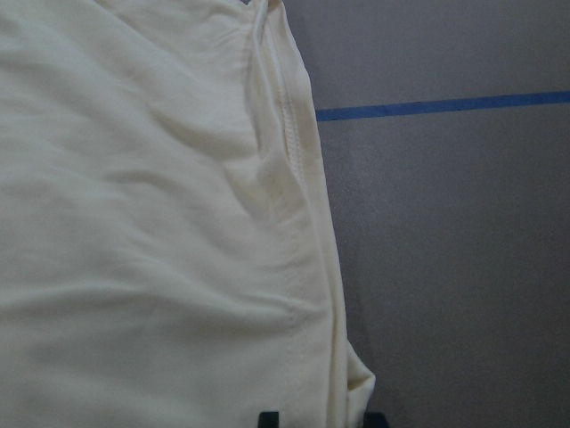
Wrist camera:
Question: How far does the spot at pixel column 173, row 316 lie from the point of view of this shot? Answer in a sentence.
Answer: I'd say 6.8 inches.

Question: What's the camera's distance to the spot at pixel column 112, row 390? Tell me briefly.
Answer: 6.1 inches from the camera.

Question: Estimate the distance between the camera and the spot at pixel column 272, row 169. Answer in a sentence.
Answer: The spot at pixel column 272, row 169 sits about 9.0 inches away.

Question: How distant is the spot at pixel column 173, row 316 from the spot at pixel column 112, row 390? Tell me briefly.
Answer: Roughly 1.4 inches in a straight line.

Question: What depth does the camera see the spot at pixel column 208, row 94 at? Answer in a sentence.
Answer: It's roughly 10.4 inches from the lens.

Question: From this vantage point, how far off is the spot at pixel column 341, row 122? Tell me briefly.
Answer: Depth: 10.0 inches.

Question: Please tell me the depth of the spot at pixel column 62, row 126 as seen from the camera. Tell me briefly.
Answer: About 9.0 inches.

